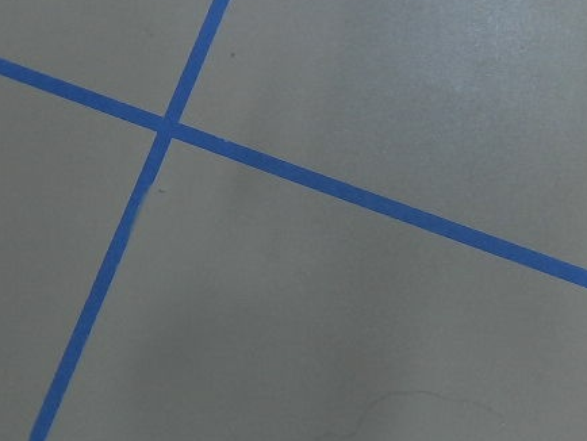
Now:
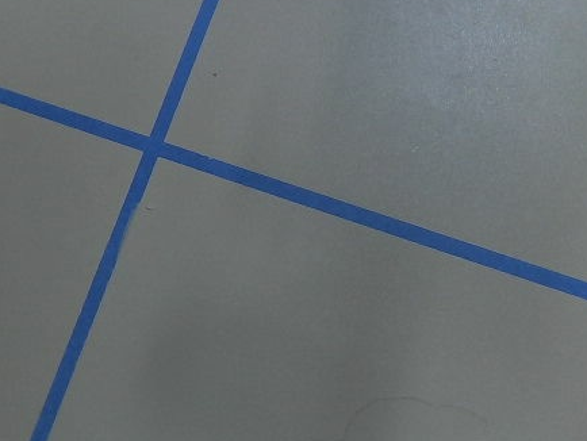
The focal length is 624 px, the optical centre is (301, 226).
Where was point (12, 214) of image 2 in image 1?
[21, 192]
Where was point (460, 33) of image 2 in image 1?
[487, 18]
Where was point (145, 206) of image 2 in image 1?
[157, 188]
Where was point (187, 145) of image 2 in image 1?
[202, 126]
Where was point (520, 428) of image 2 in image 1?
[536, 425]
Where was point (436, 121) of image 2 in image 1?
[459, 108]
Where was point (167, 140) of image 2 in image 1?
[181, 120]
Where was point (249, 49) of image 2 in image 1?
[268, 29]
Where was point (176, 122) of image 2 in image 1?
[191, 103]
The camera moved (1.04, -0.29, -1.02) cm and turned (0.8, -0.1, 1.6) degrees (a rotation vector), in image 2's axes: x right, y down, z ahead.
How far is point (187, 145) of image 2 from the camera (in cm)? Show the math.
Same point in image 1: (202, 126)
Lens distortion: small
With the camera's turn undone = (202, 126) rotated by (-0.8, 0.1, -1.6) degrees = (201, 138)
Parallax in x = 201 - 187 = 14 px
Pixels from centre = 201 - 301 = -100 px
Depth = (focal length * move right - pixels from centre * move ahead) / parallax = (624 * 1.04 - (-100) * (-1.02)) / 14 = (648.96 - 102) / 14 = 546.96 / 14 = 39.1 cm
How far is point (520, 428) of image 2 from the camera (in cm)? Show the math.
Same point in image 1: (536, 425)
Lens distortion: small
With the camera's turn undone = (536, 425) rotated by (-0.8, 0.1, -1.6) degrees = (544, 428)
Parallax in x = 544 - 520 = 24 px
Pixels from centre = 544 - 301 = 243 px
Depth = (focal length * move right - pixels from centre * move ahead) / parallax = (624 * 1.04 - 243 * (-1.02)) / 24 = (648.96 - (-247.86)) / 24 = 896.82 / 24 = 37.4 cm
